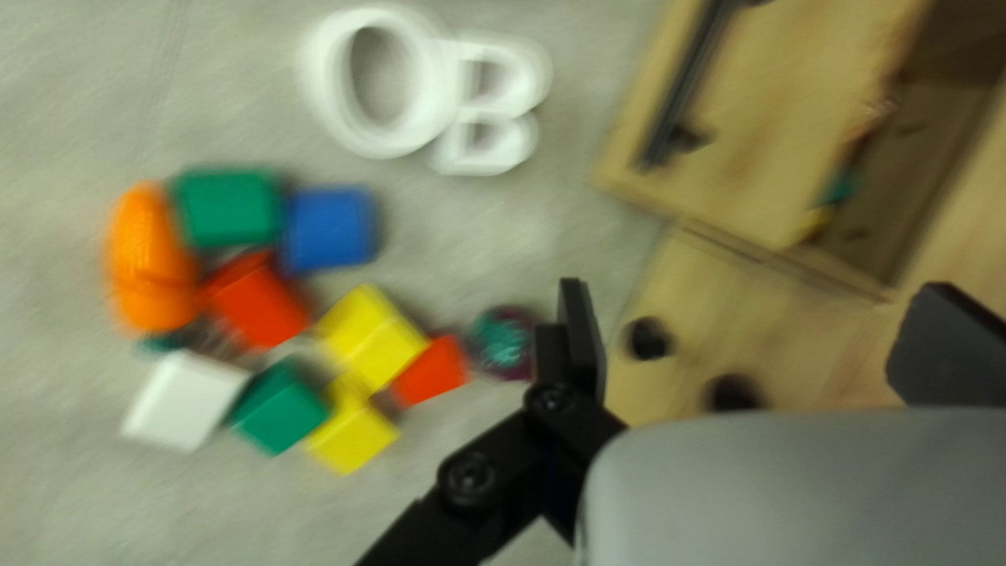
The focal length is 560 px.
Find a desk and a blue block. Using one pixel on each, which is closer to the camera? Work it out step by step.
Desk: at (73, 106), depth ≈ 24.4 cm
Blue block: at (331, 229), depth ≈ 27.9 cm
Depths: 24.4 < 27.9
Closer to the camera: desk
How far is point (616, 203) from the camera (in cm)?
38.2
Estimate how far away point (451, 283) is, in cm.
35.4
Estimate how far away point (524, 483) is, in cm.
9.9
